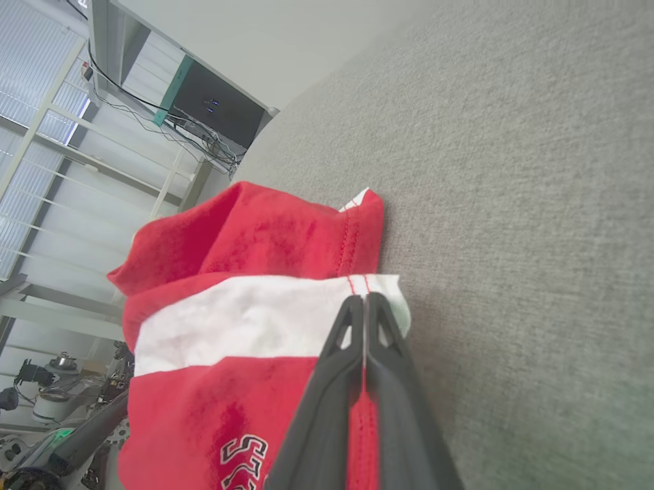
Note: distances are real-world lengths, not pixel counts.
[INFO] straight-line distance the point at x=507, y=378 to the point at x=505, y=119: 10.5 cm
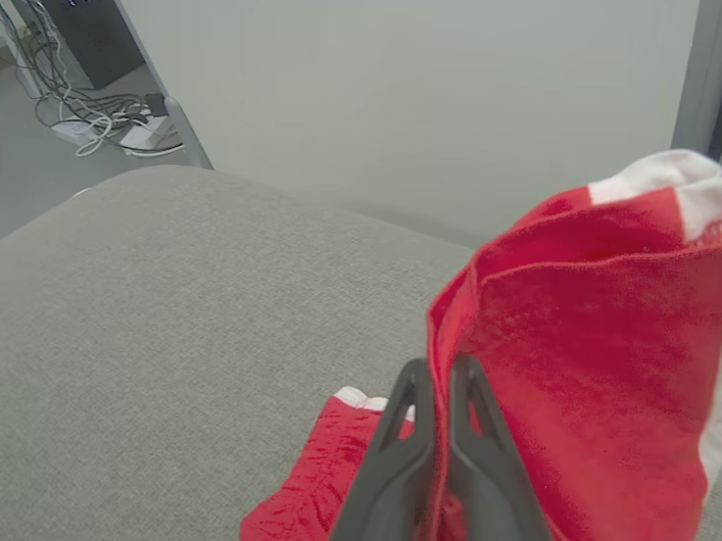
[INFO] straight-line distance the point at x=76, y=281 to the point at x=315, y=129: 52.6 cm
